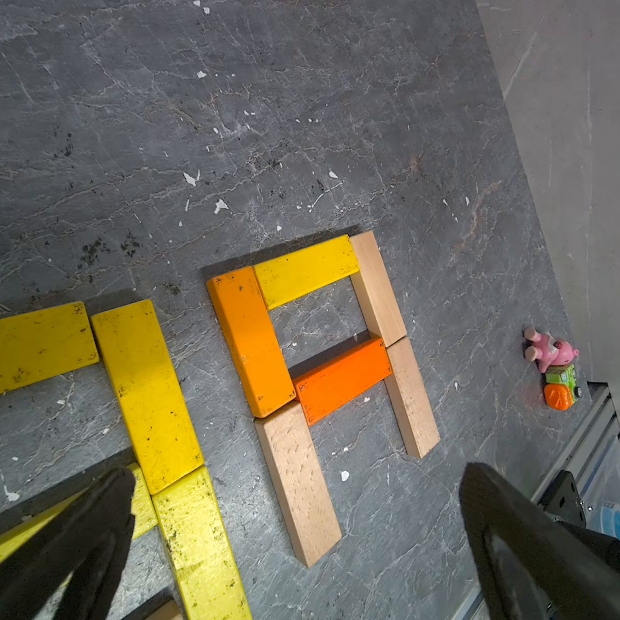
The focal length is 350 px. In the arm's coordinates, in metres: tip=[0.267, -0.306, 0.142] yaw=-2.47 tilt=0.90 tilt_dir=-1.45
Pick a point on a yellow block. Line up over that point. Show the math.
Yellow block: at (198, 530)
Where the gripper would land: (184, 445)
Error right in the image ≈ 0.010 m
Error up in the image ≈ -0.040 m
Image right, in the arm's axes = (cos(yaw), sin(yaw)) = (cos(-2.47), sin(-2.47)) = (-0.783, -0.622)
Image up, in the arm's axes = (-sin(yaw), cos(yaw)) = (0.622, -0.783)
Move = error right × image right + error up × image up = 0.010 × (-0.783, -0.622) + (-0.040) × (0.622, -0.783) = (-0.033, 0.025) m
Target = tip + move = (0.267, -0.306) + (-0.033, 0.025) = (0.234, -0.281) m
Distance to move = √((-0.033)² + 0.025²) = 0.041 m
Lined up before the move (within 0.02 m)? 0.041 ≥ 0.02, so no
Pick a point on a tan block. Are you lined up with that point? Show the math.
Tan block: at (299, 482)
Where the gripper would land: (184, 445)
Error right in the image ≈ 0.074 m
Error up in the image ≈ -0.026 m
Image right, in the arm's axes = (cos(yaw), sin(yaw)) = (cos(-2.47), sin(-2.47)) = (-0.783, -0.622)
Image up, in the arm's axes = (-sin(yaw), cos(yaw)) = (0.622, -0.783)
Move = error right × image right + error up × image up = 0.074 × (-0.783, -0.622) + (-0.026) × (0.622, -0.783) = (-0.074, -0.026) m
Target = tip + move = (0.267, -0.306) + (-0.074, -0.026) = (0.193, -0.332) m
Distance to move = √((-0.074)² + (-0.026)²) = 0.078 m
Lined up (within 0.02 m)? 0.078 ≥ 0.02, so no
